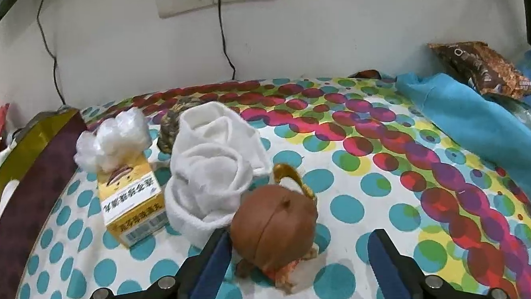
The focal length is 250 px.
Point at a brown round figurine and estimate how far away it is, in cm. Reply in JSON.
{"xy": [274, 227], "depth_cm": 9.7}
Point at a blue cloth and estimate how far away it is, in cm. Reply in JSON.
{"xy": [511, 154], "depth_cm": 15.9}
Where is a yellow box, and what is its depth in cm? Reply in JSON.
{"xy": [130, 203], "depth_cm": 13.3}
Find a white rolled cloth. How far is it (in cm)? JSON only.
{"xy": [210, 173], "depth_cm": 11.1}
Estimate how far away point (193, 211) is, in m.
0.115
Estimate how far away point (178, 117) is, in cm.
16.8
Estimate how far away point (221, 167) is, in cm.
11.4
